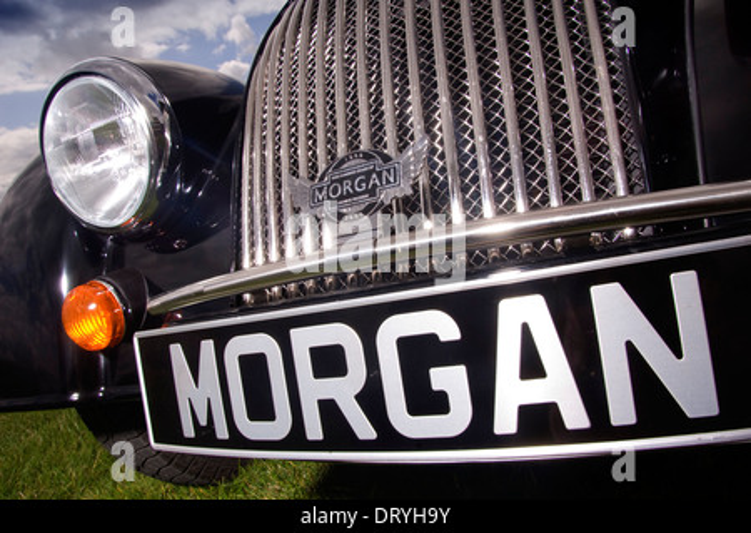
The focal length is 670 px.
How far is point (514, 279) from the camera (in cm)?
53.8
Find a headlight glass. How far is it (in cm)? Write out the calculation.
Pixel: (97, 151)
Endpoints: (84, 76), (114, 228)
Size in the image = √((114 - 84)² + (228 - 76)²) = 155 px
Physical size ≈ 17.5 cm
Distance = focal length · physical size / size in the image = 670 · 17.5 / 155 = 75.6 cm
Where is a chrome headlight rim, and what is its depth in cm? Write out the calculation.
Pixel: (156, 139)
Endpoints: (109, 57), (156, 224)
Size in the image = √((156 - 109)² + (224 - 57)²) = 173 px
Physical size ≈ 19.7 cm
Distance = focal length · physical size / size in the image = 670 · 19.7 / 173 = 76.3 cm
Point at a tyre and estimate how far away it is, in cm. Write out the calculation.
Pixel: (146, 455)
Endpoints: (77, 408), (229, 480)
Size in the image = √((229 - 77)² + (480 - 408)²) = 168 px
Physical size ≈ 22.0 cm
Distance = focal length · physical size / size in the image = 670 · 22.0 / 168 = 87.7 cm
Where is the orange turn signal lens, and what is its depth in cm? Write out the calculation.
Pixel: (94, 316)
Endpoints: (79, 286), (109, 346)
Size in the image = √((109 - 79)² + (346 - 286)²) = 67 px
Physical size ≈ 7.3 cm
Distance = focal length · physical size / size in the image = 670 · 7.3 / 67 = 73.0 cm
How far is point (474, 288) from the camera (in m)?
0.548
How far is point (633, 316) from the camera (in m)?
0.511
